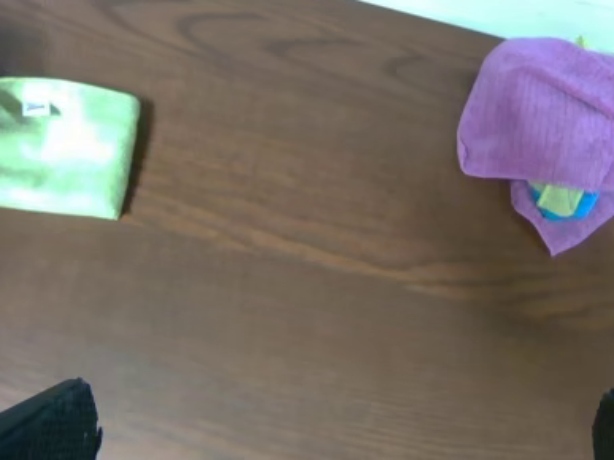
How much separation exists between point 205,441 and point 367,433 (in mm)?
134

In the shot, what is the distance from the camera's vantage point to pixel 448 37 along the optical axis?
2.020ft

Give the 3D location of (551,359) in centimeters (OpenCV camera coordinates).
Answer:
(23.1, 12.2, 46.6)

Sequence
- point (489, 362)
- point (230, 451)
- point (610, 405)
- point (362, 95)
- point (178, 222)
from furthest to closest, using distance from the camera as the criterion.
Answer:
point (362, 95) > point (178, 222) > point (489, 362) > point (230, 451) > point (610, 405)

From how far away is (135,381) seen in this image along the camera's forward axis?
43.7 cm

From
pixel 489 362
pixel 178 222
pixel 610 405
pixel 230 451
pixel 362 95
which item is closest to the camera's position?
pixel 610 405

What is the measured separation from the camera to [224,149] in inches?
20.87

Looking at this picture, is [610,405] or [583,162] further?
[583,162]

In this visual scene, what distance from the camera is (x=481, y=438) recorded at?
0.435 meters

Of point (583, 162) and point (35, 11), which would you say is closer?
point (583, 162)

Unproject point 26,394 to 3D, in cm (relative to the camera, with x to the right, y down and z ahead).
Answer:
(-22.6, 13.3, 42.7)

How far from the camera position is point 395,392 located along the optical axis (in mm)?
446

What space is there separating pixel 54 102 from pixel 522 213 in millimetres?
467

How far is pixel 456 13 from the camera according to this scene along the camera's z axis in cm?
63.6

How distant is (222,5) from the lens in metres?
0.606

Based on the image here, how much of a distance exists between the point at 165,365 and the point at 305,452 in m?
0.138

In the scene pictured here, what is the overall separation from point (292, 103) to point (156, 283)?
236 mm

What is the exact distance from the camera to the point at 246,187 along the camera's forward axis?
1.688 feet

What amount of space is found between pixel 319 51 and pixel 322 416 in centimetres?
39.4

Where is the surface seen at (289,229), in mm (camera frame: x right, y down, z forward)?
(-15, -1, 500)

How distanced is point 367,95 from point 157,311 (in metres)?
0.316

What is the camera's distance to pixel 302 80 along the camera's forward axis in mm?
573

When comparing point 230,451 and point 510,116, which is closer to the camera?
point 230,451
